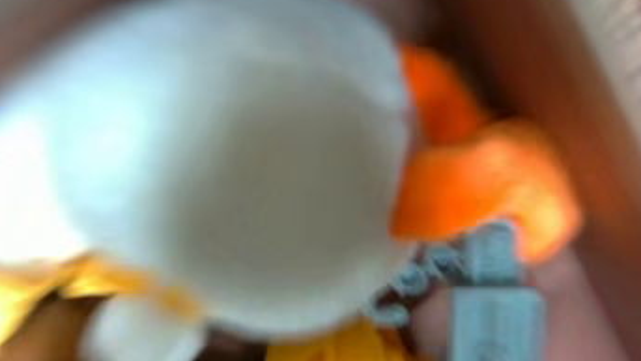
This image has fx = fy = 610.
(1) Estimate how far the spot at pixel (505,292) lies from the spot at pixel (14,309) in the physical scene. Reply in plain English.
Solution: Estimated: 10.3 centimetres.
(2) Estimate how far the spot at pixel (131,311) lies from the spot at pixel (71,128) in the physical scene. Reply in plain English.
Solution: Estimated: 3.6 centimetres.
(3) Estimate how far the spot at pixel (430,343) lies from the spot at pixel (533,139) in the physical scene. Reply in plain English.
Solution: Estimated: 4.8 centimetres.
